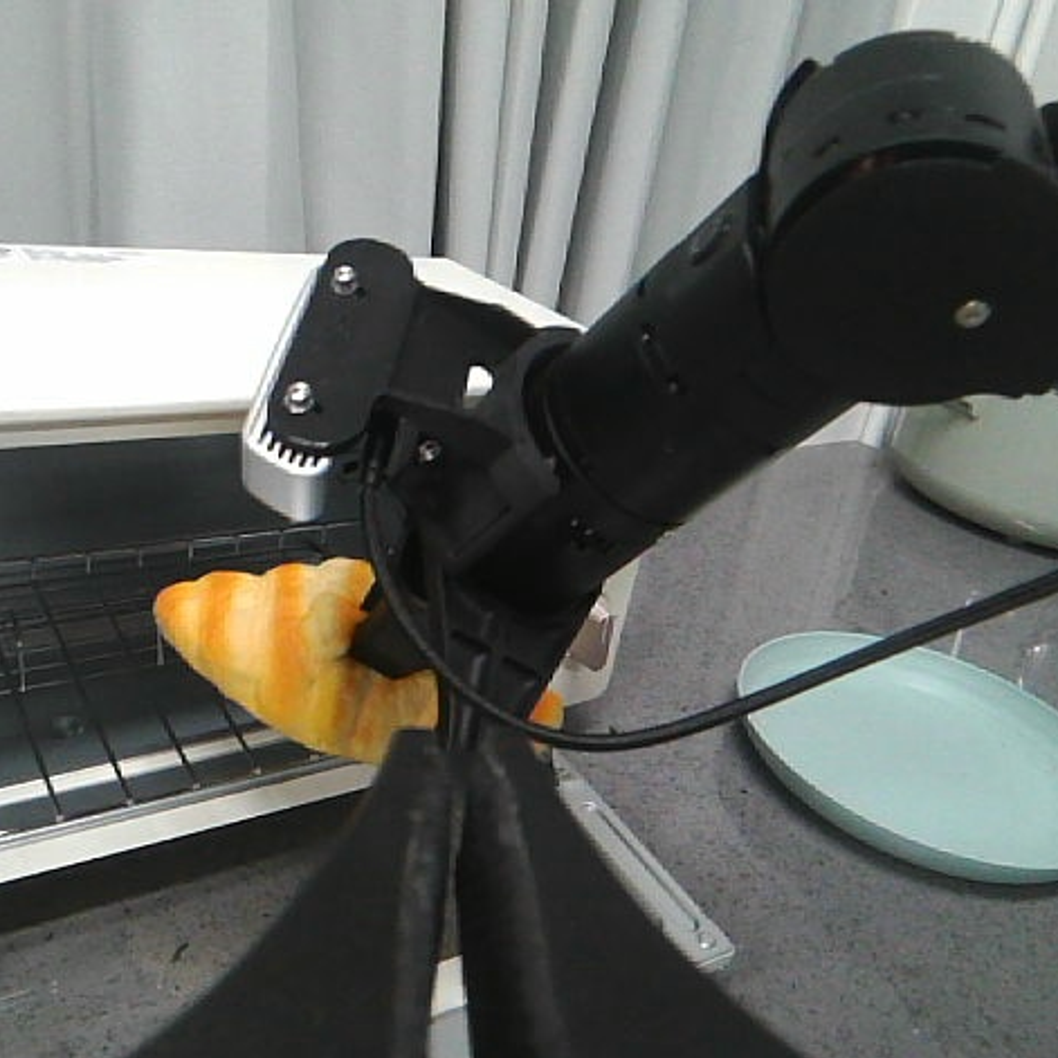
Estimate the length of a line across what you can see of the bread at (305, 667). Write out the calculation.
Actual span ≈ 7.7 cm
Endpoints: (251, 573), (358, 758)
Span in the image = √((358 − 251)² + (758 − 573)²) = 214 px
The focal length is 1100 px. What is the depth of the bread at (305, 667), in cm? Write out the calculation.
Distance = focal length × actual span / span in the image = 1100 × 7.7 / 214 = 39.6 cm
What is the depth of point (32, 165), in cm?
61.4
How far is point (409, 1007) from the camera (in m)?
0.067
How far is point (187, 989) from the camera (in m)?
0.396
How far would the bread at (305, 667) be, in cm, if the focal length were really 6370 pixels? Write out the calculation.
Distance = focal length × actual span / span in the image = 6370 × 7.7 / 214 = 229.2 cm
